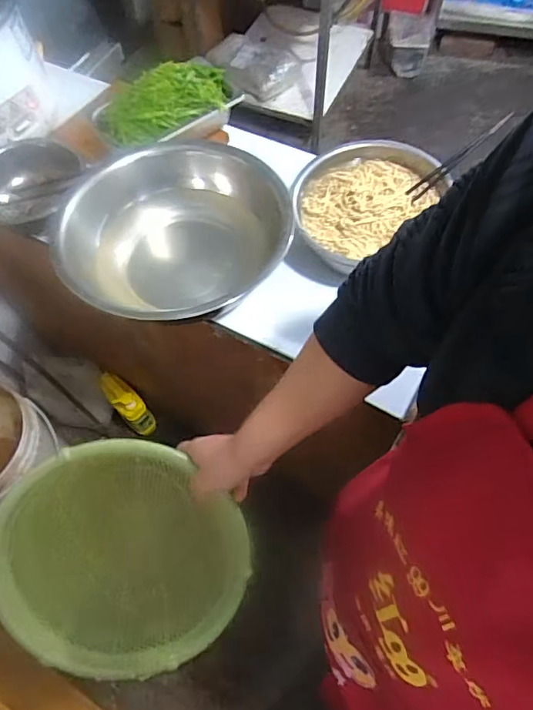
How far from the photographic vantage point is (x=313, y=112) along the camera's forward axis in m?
2.141

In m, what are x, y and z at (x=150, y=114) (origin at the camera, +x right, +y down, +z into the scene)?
(-0.199, -0.413, 0.880)

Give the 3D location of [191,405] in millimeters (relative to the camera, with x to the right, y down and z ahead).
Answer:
(-189, 127, 1291)

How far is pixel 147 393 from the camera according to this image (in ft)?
4.713

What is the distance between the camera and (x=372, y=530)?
0.475 meters

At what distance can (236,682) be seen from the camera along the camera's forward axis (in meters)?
1.255

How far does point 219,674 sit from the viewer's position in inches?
49.48

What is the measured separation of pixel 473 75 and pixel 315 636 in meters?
2.402

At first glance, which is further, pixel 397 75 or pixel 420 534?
pixel 397 75

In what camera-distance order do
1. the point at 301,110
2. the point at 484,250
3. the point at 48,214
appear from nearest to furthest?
the point at 484,250 < the point at 48,214 < the point at 301,110

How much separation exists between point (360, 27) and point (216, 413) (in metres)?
2.084

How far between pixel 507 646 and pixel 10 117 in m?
1.037

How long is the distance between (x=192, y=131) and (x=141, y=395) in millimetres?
799

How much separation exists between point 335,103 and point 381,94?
0.248 m

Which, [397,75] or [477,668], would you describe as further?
[397,75]

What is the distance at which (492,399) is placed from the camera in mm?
296

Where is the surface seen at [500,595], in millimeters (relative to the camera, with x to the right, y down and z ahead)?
(146, 150, 320)

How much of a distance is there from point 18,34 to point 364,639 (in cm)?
103.8

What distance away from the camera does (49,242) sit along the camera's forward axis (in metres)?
0.917

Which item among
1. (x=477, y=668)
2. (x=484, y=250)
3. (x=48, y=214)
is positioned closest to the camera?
(x=484, y=250)

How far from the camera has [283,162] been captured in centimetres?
108.8

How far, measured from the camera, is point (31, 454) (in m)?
1.212

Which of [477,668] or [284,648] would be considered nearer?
[477,668]
